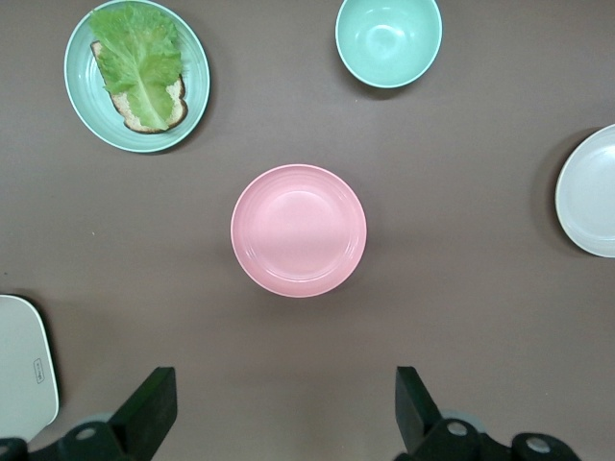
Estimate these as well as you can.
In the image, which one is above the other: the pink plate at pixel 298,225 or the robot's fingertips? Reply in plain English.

In the image, the pink plate at pixel 298,225 is above the robot's fingertips.

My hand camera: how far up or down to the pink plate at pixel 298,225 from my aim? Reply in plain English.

Should be 4.1 cm up.

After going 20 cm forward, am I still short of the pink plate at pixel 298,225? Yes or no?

yes

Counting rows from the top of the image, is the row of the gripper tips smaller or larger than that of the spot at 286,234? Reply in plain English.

The row number is larger for the gripper tips.

